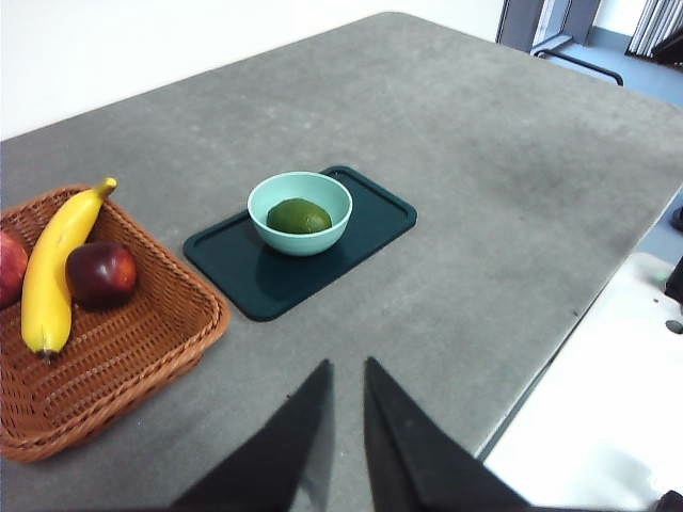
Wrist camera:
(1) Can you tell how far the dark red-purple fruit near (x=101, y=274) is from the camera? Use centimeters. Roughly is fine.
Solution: Approximately 46 centimeters
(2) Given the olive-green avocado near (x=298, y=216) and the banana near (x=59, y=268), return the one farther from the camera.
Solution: The olive-green avocado
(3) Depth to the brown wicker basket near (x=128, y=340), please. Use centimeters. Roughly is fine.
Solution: Approximately 47 centimeters
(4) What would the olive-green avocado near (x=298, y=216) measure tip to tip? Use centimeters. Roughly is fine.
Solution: Approximately 7 centimeters
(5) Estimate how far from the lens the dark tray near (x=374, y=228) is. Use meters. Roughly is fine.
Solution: Approximately 0.62 meters
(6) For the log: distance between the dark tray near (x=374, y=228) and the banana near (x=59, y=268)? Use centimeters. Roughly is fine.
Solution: Approximately 35 centimeters
